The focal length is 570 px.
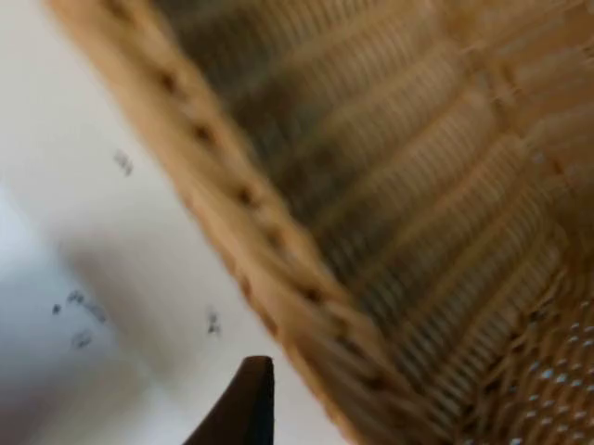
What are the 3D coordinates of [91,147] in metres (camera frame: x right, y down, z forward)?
(-0.060, -0.024, 0.165)

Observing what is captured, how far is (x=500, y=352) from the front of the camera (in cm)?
22.9

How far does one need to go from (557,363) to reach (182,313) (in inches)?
5.59

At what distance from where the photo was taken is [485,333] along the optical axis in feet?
0.748

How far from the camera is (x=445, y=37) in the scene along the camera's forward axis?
0.781 ft

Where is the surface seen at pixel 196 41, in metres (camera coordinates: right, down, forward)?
(-0.033, -0.061, 0.182)

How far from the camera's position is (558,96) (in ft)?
0.753

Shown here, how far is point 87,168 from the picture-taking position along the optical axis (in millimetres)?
163

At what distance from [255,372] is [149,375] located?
0.219 ft

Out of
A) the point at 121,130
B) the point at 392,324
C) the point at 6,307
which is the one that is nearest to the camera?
the point at 6,307

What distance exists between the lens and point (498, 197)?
0.246 meters

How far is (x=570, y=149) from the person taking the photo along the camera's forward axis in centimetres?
23.7

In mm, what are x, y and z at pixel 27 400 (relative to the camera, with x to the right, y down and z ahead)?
(-68, 42, 144)

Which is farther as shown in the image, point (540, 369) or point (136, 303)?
point (540, 369)

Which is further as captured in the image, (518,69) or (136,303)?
(518,69)

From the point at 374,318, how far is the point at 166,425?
0.256ft

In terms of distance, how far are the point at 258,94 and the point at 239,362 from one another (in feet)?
0.289

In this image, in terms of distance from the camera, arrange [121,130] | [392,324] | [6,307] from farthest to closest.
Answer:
1. [392,324]
2. [121,130]
3. [6,307]

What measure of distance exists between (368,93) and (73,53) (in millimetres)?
105

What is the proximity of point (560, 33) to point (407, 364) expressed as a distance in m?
0.138

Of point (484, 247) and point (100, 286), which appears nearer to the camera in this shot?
point (100, 286)

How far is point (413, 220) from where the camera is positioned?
0.722 feet

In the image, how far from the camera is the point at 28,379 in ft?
0.476
